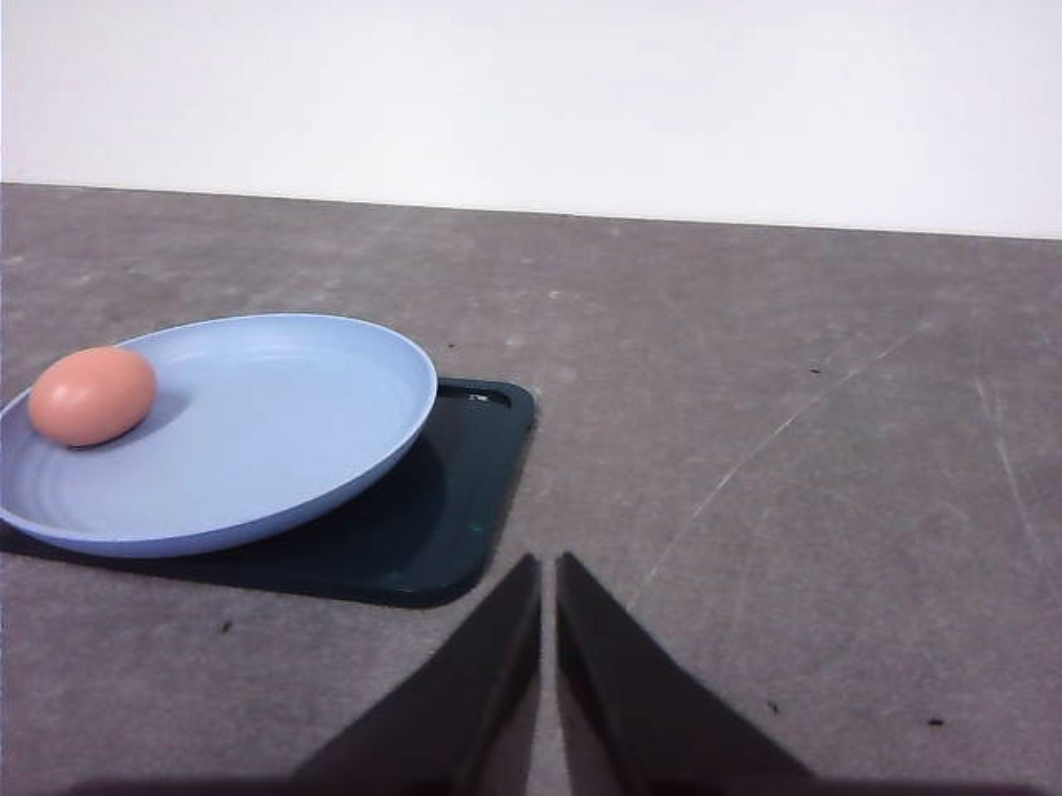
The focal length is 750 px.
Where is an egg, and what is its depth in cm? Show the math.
Location: (93, 395)
Edges: (77, 351), (107, 441)
Size in the image = √((107 − 77)² + (441 − 351)²) = 95 px
Actual size ≈ 4.5 cm
Depth = focal length × actual size / size in the image = 750 × 4.5 / 95 = 35.5 cm
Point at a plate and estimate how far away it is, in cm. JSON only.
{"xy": [249, 441], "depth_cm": 36.6}
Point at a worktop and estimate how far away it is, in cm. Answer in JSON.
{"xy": [797, 498], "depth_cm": 35.2}
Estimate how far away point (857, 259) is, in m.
0.633
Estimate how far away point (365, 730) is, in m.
0.072
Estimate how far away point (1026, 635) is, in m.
0.283
